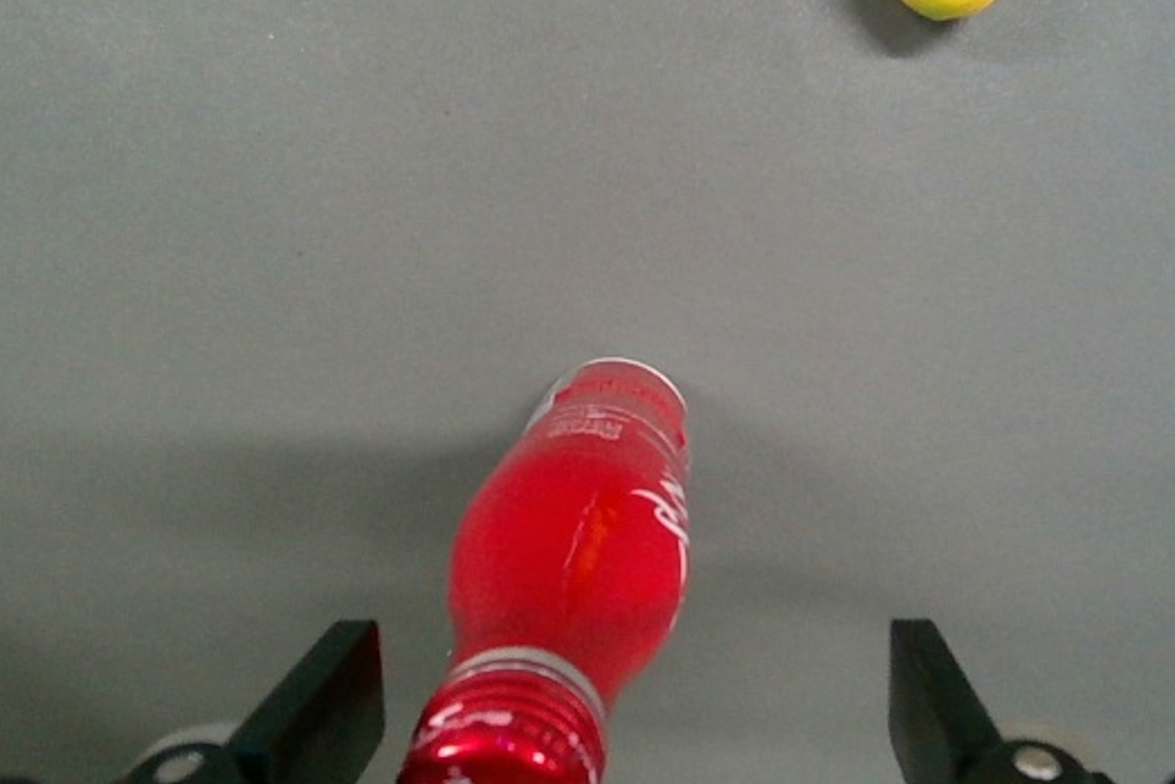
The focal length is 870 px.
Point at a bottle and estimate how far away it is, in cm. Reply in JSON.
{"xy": [560, 632], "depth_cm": 13.3}
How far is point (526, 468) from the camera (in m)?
0.170
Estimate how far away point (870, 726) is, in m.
0.312
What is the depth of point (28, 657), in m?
0.301
